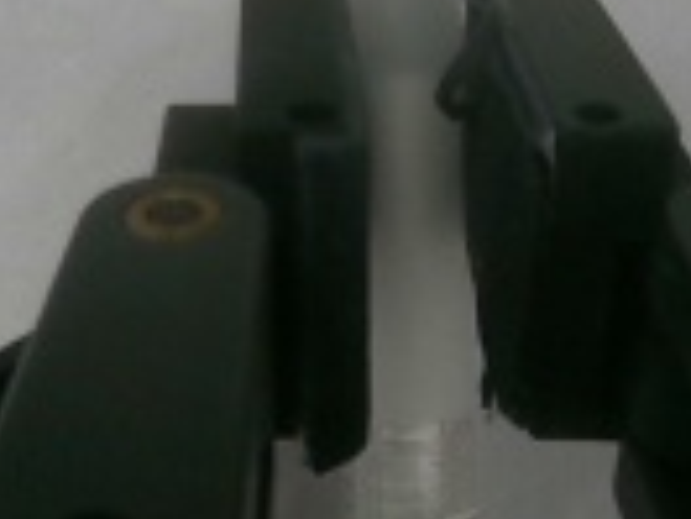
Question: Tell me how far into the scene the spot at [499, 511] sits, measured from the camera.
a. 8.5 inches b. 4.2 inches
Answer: b.

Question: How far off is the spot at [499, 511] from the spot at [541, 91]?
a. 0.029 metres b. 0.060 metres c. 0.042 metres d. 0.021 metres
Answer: c.

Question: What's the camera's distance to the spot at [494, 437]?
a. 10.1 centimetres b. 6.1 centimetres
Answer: a.

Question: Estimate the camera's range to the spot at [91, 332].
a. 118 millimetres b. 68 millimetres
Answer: b.

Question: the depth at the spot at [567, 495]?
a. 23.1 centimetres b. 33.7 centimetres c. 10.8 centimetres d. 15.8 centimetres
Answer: c.

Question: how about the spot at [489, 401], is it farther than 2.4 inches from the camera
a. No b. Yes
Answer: b.

